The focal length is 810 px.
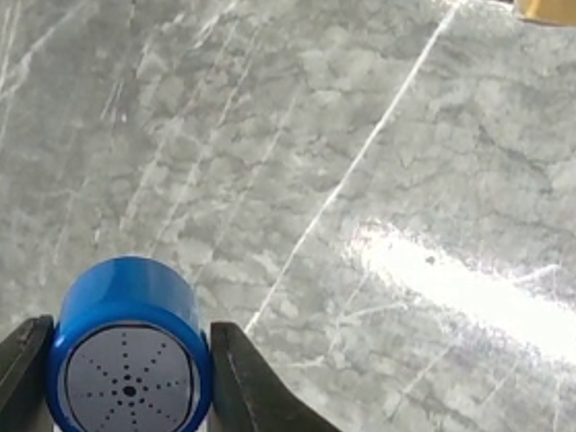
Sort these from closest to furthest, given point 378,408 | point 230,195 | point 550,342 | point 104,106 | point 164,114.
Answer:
point 550,342, point 378,408, point 230,195, point 164,114, point 104,106

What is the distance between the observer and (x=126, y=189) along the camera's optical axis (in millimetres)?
432

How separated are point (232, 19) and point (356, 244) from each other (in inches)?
4.80

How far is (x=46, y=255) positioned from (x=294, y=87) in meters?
0.231

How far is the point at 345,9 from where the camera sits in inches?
12.76

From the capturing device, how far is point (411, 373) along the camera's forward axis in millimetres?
307

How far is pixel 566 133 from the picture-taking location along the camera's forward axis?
265mm

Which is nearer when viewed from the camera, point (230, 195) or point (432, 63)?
point (432, 63)

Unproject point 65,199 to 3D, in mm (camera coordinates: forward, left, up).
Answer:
(478, 135, 10)

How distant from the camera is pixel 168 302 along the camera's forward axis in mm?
130

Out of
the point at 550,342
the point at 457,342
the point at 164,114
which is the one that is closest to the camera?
the point at 550,342

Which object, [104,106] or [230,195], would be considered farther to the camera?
[104,106]

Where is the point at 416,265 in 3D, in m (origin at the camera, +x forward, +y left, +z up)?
(0.305, -0.045, -0.018)

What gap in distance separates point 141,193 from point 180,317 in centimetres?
30.4

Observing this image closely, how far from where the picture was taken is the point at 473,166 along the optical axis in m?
0.288

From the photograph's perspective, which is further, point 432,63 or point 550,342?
point 432,63

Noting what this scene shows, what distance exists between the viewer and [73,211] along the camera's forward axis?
473 millimetres

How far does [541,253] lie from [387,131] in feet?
0.242

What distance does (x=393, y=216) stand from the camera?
1.021 feet

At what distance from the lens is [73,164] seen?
0.471 m

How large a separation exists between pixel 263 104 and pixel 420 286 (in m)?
0.108

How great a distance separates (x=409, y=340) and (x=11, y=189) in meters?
0.326

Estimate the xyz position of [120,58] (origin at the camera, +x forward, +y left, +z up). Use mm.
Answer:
(434, 91, 85)
